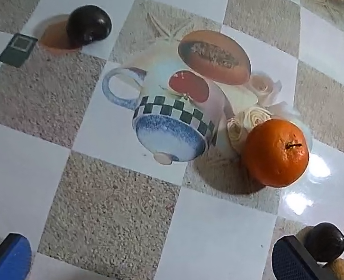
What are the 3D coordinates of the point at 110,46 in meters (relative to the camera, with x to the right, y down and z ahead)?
(-0.039, -0.062, 0.181)

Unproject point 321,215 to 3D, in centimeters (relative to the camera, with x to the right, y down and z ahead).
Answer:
(10.6, 5.2, 18.1)

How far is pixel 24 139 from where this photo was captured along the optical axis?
0.506ft

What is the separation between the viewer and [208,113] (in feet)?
0.597

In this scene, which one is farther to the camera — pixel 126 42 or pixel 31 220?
pixel 126 42

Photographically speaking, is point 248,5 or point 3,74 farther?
point 248,5

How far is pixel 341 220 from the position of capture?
0.184 m

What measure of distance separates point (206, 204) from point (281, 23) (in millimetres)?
160

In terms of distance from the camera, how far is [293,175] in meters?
0.152

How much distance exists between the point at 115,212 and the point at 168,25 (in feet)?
0.426

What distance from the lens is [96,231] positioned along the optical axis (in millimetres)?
149

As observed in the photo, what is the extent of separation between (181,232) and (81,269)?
60 mm

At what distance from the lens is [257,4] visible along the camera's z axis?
0.714ft

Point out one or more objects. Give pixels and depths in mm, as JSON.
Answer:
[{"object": "orange", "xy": [276, 152], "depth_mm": 151}]

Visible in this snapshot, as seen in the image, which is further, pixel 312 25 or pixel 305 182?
pixel 312 25

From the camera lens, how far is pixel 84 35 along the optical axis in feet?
0.537

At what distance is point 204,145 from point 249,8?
124 mm

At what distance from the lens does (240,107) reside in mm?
189
